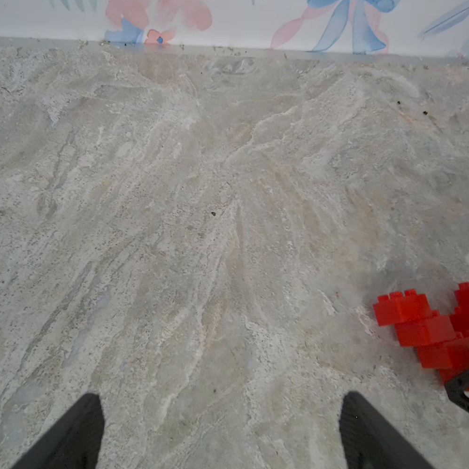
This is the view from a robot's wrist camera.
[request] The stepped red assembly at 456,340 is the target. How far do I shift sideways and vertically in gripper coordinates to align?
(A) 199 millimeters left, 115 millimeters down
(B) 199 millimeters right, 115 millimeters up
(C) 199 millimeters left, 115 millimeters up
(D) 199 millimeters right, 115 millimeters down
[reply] (D)
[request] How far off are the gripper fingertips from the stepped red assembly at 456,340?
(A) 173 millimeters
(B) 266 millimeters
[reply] (B)
